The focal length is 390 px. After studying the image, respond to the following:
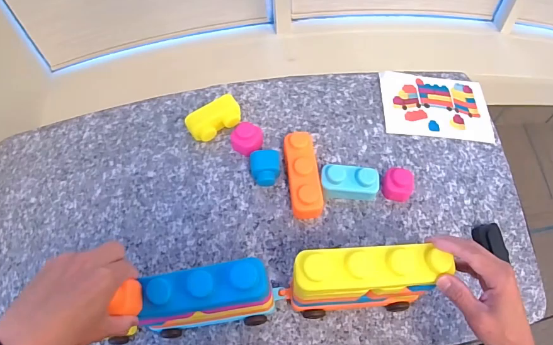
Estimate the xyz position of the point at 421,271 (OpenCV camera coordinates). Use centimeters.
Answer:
(15.5, 10.1, 38.3)

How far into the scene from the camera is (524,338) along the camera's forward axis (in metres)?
0.332

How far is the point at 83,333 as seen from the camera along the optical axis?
0.284 meters

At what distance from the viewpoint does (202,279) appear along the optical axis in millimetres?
378

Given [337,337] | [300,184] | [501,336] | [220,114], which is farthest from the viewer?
[220,114]

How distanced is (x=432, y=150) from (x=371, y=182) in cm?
15.9

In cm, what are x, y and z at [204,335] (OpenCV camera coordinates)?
(-10.2, 22.7, 50.6)

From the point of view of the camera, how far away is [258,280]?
37.9 cm

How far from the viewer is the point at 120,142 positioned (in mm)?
656

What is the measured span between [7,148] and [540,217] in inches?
72.35

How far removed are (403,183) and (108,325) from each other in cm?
44.9

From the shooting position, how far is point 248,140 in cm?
60.4

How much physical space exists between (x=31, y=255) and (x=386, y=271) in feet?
1.876

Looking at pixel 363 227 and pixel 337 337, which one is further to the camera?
pixel 363 227

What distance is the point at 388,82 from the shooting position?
27.38 inches

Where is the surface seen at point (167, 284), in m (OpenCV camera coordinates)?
(-0.113, 0.114, 0.376)

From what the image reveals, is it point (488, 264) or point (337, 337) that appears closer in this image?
point (488, 264)

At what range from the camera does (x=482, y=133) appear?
64.7cm

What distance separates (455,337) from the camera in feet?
1.622

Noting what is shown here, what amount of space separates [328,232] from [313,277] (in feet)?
0.648

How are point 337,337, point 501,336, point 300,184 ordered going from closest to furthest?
1. point 501,336
2. point 337,337
3. point 300,184

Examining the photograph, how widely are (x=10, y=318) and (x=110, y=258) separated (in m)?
0.115
